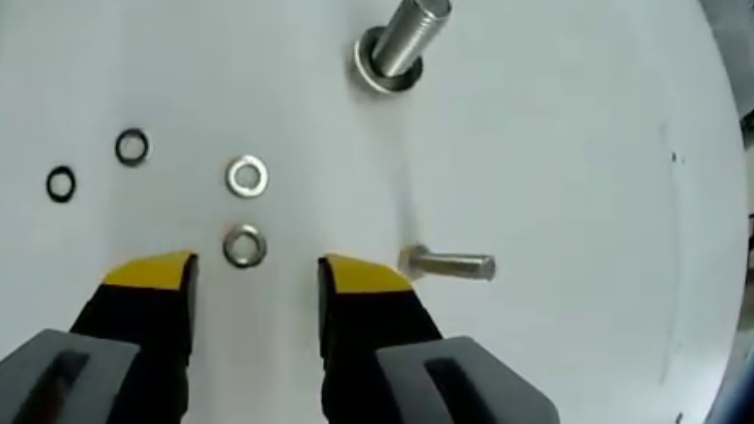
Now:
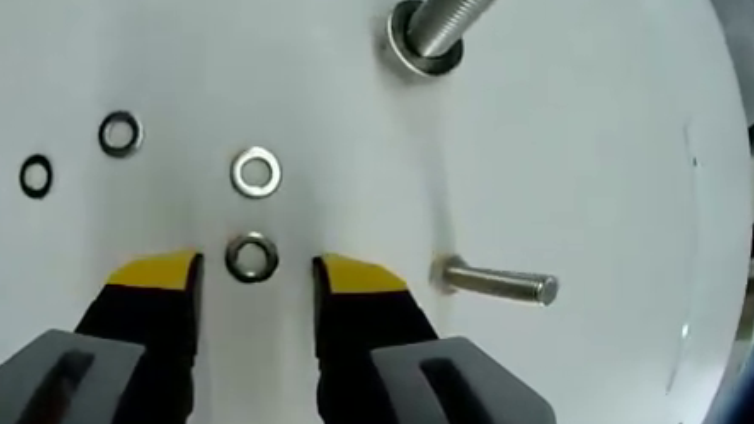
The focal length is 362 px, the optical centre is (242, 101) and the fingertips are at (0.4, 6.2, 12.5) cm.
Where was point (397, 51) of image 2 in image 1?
[363, 73]
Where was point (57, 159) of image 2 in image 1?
[79, 169]
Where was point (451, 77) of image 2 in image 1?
[413, 92]
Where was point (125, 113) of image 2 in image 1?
[136, 130]
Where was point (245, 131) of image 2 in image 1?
[236, 143]
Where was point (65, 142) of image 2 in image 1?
[85, 154]
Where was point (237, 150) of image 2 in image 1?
[231, 158]
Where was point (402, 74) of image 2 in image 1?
[369, 91]
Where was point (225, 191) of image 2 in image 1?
[221, 192]
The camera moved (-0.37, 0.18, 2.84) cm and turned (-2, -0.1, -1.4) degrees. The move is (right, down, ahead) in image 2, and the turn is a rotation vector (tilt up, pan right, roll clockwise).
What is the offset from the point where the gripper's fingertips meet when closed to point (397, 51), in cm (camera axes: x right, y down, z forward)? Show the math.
Match in image 1: (363, 73)
Lens distortion: too large to triangulate
Estimated depth: about 13.2 cm
Right of the camera: about 6.1 cm
Down from the camera: about -2.0 cm
From the fingertips = (right, down, depth) - fingertips = (6.1, -2.0, 13.2) - (0.4, 6.2, 12.5) = (5.7, -8.2, 0.7) cm
Between the fingers? no
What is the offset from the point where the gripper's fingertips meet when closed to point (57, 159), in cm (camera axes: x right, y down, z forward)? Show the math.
Match in image 1: (79, 169)
Lens distortion: too large to triangulate
Estimated depth: about 13.5 cm
Right of the camera: about -7.7 cm
Down from the camera: about 2.4 cm
From the fingertips = (right, down, depth) - fingertips = (-7.7, 2.4, 13.5) - (0.4, 6.2, 12.5) = (-8.1, -3.8, 1.0) cm
Between the fingers? no
